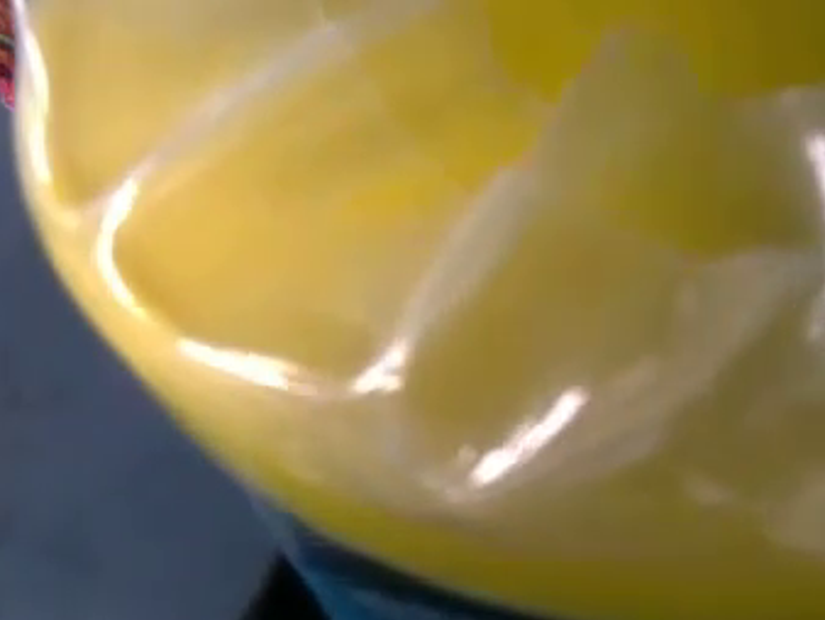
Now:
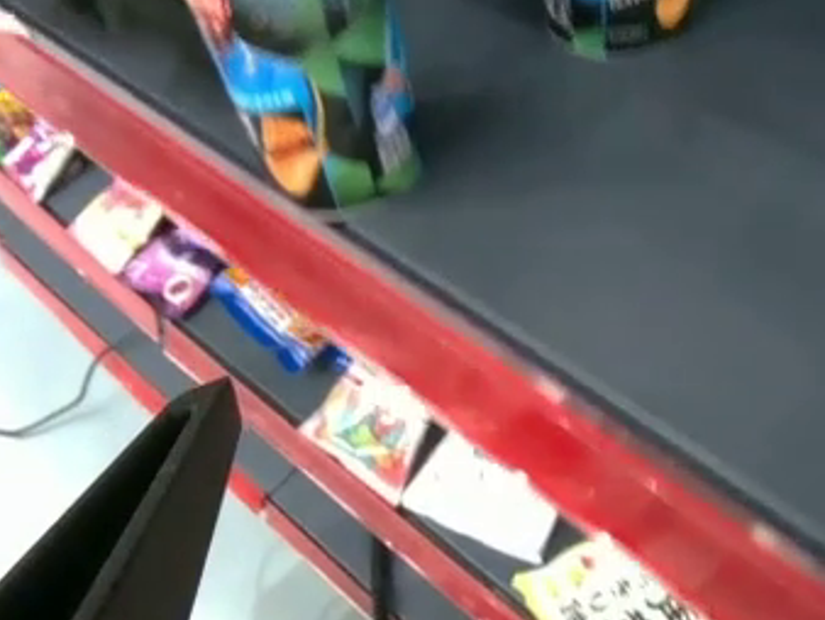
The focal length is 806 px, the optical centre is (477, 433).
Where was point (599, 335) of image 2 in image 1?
out of view
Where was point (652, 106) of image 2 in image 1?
out of view
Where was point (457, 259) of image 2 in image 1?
out of view
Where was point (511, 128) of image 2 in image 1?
out of view
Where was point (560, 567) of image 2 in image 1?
out of view
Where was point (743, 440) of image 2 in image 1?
out of view
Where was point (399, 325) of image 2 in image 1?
out of view
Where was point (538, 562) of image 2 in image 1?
out of view
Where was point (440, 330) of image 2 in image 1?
out of view
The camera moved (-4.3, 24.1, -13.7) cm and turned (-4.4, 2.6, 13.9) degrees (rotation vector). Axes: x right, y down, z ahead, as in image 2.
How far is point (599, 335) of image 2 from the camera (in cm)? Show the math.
In image 1: out of view, so can't triangulate
Estimated depth: about 26.8 cm
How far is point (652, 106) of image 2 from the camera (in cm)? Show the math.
In image 1: out of view, so can't triangulate
Estimated depth: about 32.6 cm
